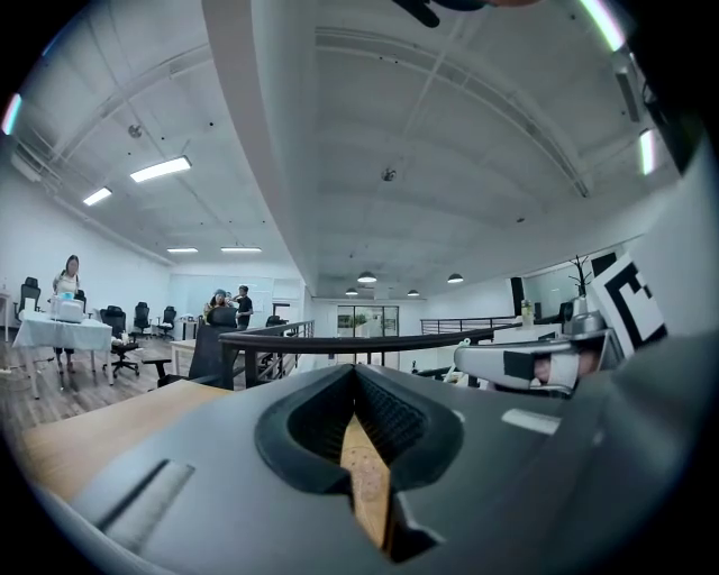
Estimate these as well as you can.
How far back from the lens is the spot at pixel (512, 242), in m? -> The camera is 4.607 m from the spot at pixel (512, 242).
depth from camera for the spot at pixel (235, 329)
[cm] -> It's 123.4 cm away.
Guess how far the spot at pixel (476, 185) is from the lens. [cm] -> Approximately 291.3 cm.
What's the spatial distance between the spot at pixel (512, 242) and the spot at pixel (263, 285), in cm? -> My estimate is 884.1 cm.
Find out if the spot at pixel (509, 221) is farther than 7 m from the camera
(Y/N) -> N.
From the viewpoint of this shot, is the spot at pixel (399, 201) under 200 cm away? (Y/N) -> N.
